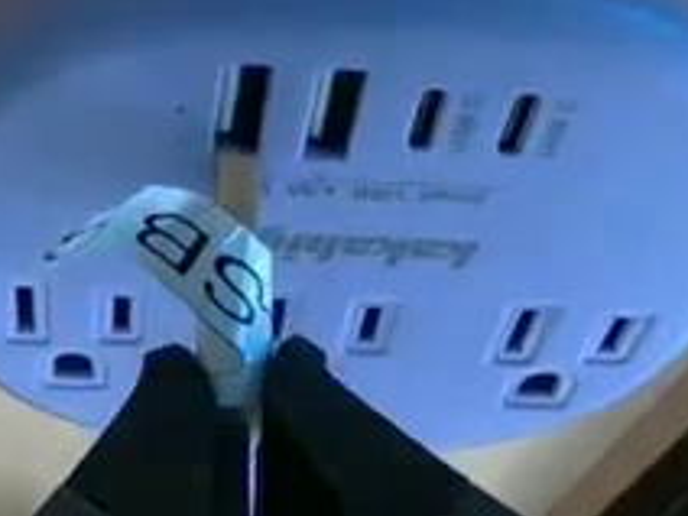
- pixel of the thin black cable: no thin black cable in view
- the white tag @ x=219, y=296 distance to camera: 10.0 centimetres
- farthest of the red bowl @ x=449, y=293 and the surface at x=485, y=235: not visible
